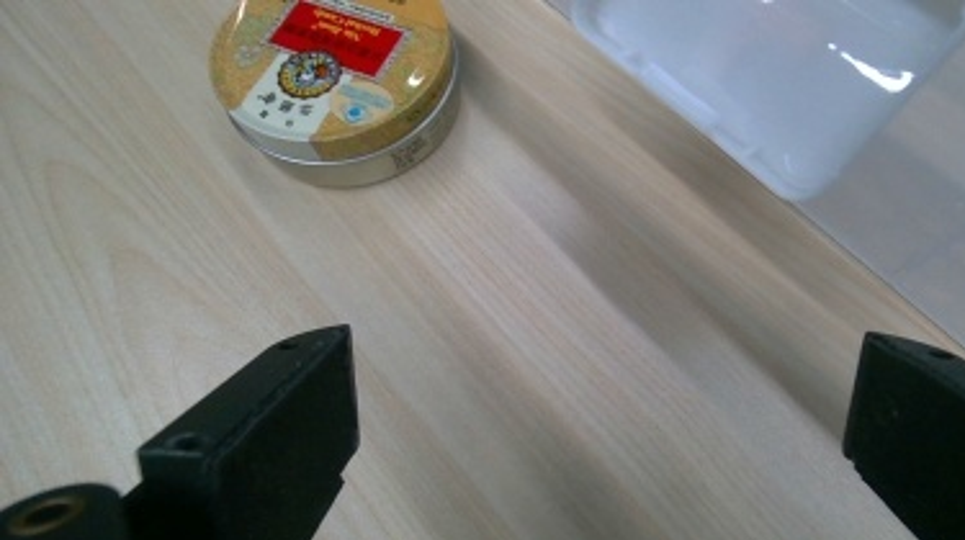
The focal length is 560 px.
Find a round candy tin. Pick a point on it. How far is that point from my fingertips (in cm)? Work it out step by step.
Where the fingertips would meet: pixel (588, 340), depth ≈ 11.2 cm
Round candy tin: pixel (335, 70), depth ≈ 15.9 cm
Ahead = object depth − fingertip depth = 15.9 − 11.2 = 4.7 cm
Right of the fingertips ≈ -6.8 cm
Down from the fingertips ≈ -7.4 cm
Straight-line distance = √(ahead² + right² + down²) = √(4.7² + (-6.8)² + (-7.4)²) = 11.1 cm
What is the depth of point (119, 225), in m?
0.168
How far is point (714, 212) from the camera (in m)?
0.168
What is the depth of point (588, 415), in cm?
14.7
